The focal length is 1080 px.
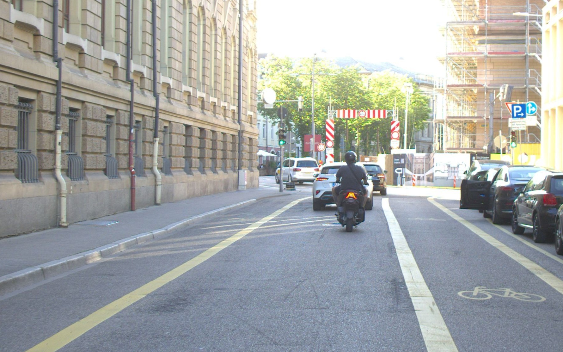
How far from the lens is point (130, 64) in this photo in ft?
94.7

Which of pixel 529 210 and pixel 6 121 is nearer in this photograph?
pixel 6 121

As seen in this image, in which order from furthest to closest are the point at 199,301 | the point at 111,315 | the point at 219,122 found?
1. the point at 219,122
2. the point at 199,301
3. the point at 111,315

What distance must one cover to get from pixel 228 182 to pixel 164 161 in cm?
1428

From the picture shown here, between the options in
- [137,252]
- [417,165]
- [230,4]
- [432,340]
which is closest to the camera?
[432,340]

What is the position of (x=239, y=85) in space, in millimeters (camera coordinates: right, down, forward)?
(-2082, -4412, 53411)

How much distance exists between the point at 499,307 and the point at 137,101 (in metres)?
19.3

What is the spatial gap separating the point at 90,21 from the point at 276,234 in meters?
7.08

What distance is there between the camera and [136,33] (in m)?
29.6

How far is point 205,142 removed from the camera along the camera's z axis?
41520 mm

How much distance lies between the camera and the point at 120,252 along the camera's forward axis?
18488mm

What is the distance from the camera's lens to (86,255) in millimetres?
16846

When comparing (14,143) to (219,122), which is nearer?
(14,143)

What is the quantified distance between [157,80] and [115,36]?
13.7 feet

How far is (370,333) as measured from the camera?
31.0 feet

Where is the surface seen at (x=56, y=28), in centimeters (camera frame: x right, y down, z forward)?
(-461, -301, 2222)

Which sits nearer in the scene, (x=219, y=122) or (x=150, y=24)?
(x=150, y=24)

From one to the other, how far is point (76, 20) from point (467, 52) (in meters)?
47.0

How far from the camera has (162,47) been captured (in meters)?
33.1

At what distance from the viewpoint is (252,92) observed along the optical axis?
54800 mm

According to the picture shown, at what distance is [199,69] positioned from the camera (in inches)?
1600

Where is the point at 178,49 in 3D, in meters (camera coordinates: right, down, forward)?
(-3.48, -4.25, 36.54)

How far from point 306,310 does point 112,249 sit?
8298 millimetres
